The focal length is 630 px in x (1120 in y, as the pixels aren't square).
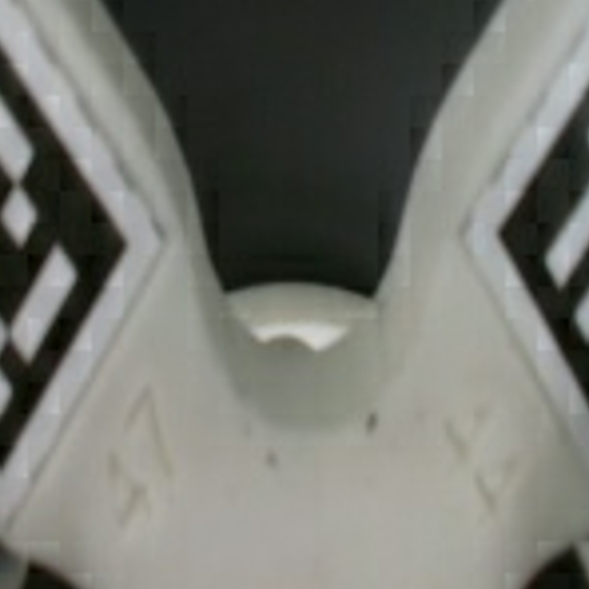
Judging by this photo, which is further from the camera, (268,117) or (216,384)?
(268,117)

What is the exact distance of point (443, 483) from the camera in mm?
70

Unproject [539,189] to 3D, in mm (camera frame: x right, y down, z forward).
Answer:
(24, -6, 62)

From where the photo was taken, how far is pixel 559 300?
6.5 centimetres

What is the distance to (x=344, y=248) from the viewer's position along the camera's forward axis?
0.18 meters

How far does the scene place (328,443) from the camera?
68mm

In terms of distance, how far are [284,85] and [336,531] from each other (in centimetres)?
11.3

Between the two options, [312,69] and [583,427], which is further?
[312,69]

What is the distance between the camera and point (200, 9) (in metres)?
0.17

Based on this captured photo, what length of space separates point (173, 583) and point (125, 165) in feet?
0.09

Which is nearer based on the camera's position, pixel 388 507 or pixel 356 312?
pixel 388 507

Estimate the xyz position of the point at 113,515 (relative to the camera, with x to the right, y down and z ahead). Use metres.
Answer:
(-0.019, 0.013, 0.067)

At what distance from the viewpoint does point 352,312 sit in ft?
0.58

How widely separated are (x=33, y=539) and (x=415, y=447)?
0.04 meters

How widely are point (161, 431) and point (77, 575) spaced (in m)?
0.01

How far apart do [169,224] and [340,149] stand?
0.400 ft

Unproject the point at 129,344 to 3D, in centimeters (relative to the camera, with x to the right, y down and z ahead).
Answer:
(-1.7, 0.3, 6.3)

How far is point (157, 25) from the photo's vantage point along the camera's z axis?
0.542 ft

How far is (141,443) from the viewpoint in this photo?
0.215 feet

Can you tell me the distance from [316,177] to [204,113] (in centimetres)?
3.3

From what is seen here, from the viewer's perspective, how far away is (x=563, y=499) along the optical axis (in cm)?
7.1
